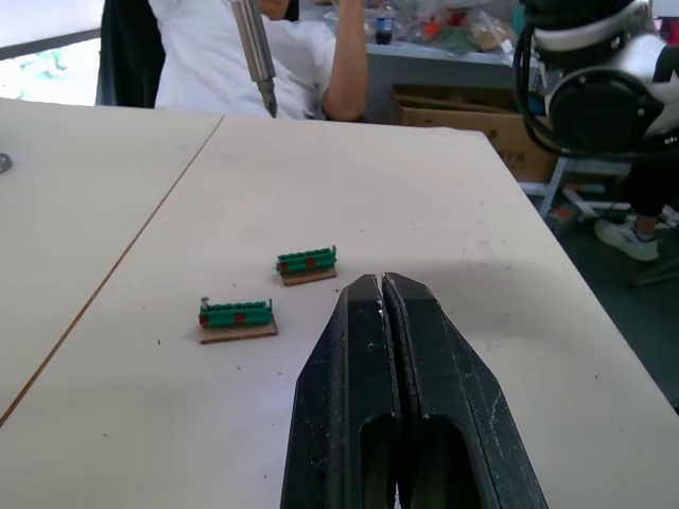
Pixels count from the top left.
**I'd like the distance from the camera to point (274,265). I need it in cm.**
roughly 34cm

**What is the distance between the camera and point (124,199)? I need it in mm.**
roughly 414mm

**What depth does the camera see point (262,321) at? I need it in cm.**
roughly 28cm

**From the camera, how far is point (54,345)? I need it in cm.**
roughly 26cm

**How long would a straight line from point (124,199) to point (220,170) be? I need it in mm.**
roughly 109mm

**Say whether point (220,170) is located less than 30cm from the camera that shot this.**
nope

